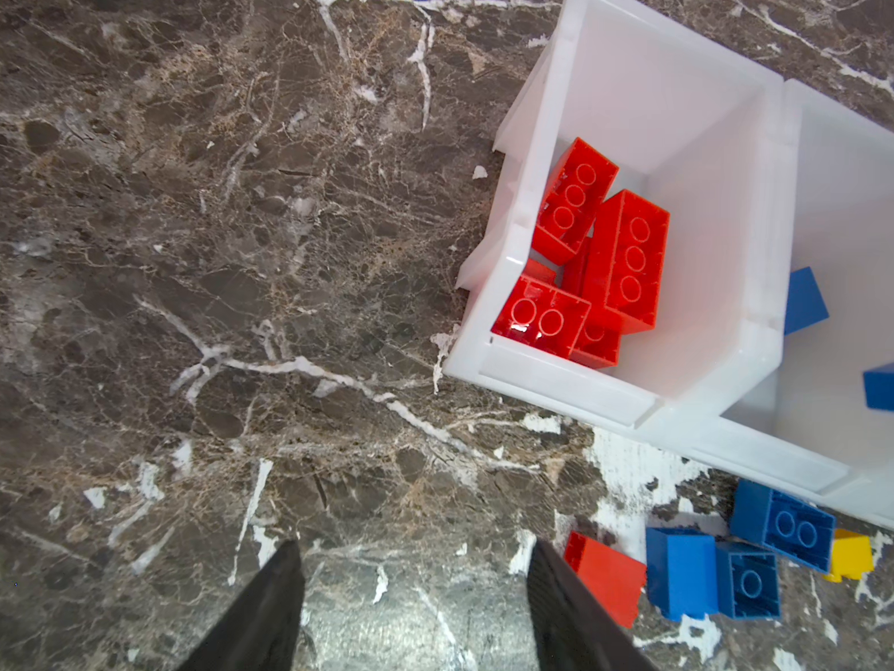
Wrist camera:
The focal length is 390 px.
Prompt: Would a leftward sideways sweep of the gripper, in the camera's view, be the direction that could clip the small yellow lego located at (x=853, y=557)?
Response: no

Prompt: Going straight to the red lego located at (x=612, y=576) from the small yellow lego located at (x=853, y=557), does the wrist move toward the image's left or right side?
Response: left

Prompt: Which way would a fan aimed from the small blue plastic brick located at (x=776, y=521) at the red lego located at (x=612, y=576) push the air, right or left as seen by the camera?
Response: left

